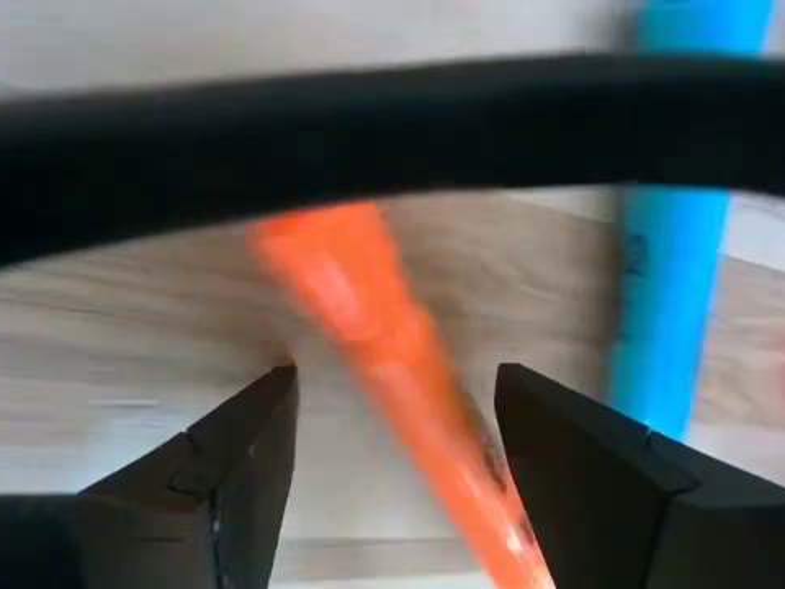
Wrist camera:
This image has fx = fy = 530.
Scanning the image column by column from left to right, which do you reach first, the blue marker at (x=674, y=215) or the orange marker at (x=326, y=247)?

The orange marker

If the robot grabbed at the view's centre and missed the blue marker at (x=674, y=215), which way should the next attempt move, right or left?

Right

